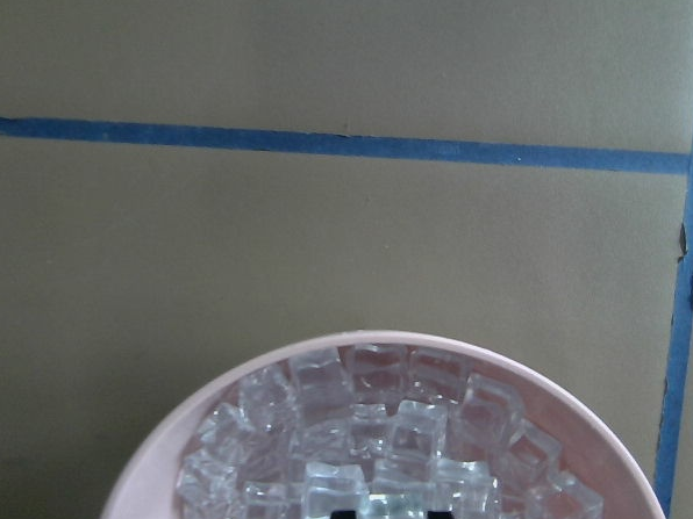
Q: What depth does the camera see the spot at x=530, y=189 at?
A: Approximately 0.264 m.
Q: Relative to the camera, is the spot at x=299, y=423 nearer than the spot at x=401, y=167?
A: Yes.
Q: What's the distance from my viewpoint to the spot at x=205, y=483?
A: Approximately 0.230 m.
